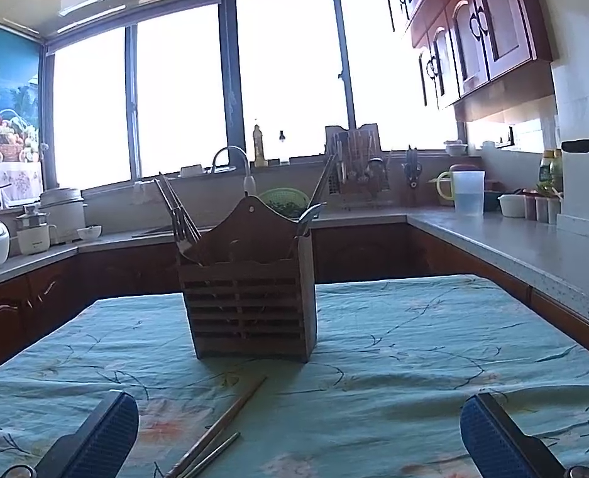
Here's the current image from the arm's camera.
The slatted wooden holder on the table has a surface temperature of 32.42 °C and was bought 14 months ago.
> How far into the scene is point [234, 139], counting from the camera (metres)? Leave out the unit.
2.11
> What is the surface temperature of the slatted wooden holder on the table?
Its surface temperature is 32.42 °C.
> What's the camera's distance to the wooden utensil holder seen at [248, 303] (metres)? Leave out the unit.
0.41
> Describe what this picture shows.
A kitchen with bright windows and counters around the sides, where a slatted wooden holder with chopsticks stands on a table covered by a light blue patterned cloth, with more sticks lying in front of it.
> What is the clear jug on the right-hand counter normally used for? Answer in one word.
Pouring
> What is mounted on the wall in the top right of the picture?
Brown wooden cabinets
